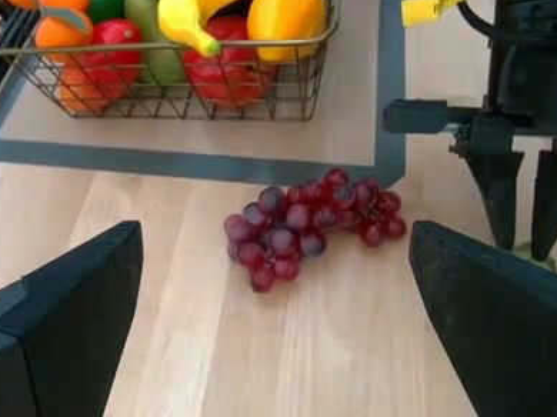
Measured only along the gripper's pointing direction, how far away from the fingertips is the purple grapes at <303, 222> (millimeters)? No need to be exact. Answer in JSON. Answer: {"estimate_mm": 189}
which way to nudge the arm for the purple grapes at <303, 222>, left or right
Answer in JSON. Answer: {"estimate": "right"}
